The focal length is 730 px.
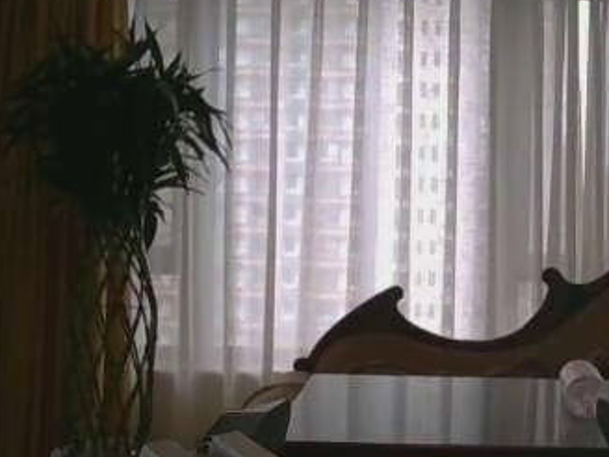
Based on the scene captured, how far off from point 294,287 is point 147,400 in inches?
33.54

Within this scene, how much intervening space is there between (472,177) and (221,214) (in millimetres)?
1083

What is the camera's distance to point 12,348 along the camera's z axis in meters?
3.06

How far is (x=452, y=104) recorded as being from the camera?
3.09 metres

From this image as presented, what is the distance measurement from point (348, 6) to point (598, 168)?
1280 millimetres

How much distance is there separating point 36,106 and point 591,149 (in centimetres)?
215.1

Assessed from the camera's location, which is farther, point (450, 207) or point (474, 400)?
point (450, 207)

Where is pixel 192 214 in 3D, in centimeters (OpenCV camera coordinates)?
(-47.3, -5.8, 324.1)

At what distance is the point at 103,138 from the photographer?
2.40 meters

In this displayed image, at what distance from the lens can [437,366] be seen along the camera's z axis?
2411 mm

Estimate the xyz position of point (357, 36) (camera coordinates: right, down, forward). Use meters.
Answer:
(0.229, -0.819, 3.141)

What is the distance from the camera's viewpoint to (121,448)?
2530mm

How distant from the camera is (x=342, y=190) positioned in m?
3.14

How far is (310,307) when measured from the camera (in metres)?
3.14

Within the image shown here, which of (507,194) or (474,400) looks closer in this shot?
(474,400)

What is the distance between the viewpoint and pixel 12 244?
3.10 m

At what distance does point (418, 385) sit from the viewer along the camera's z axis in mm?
1208

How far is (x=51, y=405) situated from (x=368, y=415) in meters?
2.40

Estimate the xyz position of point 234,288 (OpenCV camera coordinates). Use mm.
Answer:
(-289, 259, 3188)

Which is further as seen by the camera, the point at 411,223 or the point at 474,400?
the point at 411,223

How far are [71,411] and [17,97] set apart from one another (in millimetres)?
1012
